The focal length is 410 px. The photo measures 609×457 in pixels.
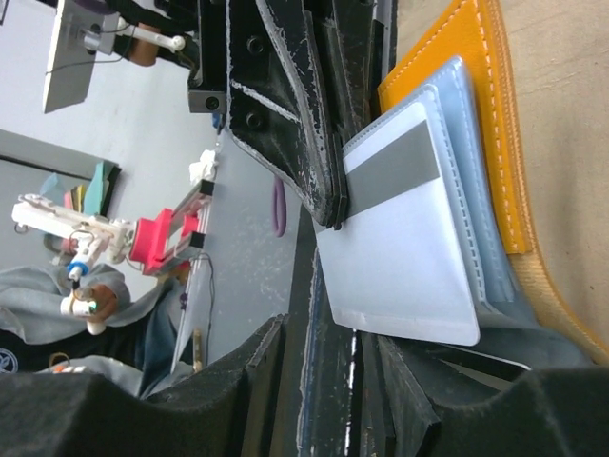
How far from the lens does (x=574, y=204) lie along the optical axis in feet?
0.62

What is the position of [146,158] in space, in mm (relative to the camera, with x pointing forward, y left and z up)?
(2713, 1006, 446)

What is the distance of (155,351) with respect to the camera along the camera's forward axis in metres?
1.01

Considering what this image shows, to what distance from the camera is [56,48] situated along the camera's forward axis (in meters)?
1.09

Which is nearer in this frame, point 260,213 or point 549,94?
point 549,94

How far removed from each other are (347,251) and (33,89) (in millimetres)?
2991

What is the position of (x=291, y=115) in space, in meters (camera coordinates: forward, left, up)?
(0.148, 0.004, 0.040)

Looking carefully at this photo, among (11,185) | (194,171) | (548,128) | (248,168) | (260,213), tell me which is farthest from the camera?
(11,185)

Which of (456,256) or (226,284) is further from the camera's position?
(226,284)

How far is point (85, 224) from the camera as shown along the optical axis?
1.04 meters

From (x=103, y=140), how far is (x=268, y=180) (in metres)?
2.44

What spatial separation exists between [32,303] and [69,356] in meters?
0.17

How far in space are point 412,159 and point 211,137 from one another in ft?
9.60

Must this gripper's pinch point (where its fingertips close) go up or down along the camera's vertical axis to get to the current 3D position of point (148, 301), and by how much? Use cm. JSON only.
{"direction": "down", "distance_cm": 17.3}

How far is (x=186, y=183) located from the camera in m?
2.78

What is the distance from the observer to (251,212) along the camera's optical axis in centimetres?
59.1

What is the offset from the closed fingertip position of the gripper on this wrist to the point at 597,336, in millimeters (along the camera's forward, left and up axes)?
(18, -116, -18)

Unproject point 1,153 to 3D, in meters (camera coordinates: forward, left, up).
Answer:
(2.496, 1.746, 0.431)

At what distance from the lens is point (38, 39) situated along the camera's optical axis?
255.2 cm

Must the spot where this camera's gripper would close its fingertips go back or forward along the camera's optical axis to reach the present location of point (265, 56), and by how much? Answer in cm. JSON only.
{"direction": "forward", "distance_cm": 1.8}

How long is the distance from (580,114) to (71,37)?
4.073 ft

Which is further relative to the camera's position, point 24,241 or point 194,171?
point 24,241

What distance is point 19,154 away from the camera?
8.292ft

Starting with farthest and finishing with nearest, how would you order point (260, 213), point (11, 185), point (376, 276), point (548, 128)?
point (11, 185)
point (260, 213)
point (548, 128)
point (376, 276)

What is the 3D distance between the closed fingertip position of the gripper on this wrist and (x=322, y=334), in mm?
217

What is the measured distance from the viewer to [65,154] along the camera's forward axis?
2.59m

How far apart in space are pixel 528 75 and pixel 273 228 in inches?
13.06
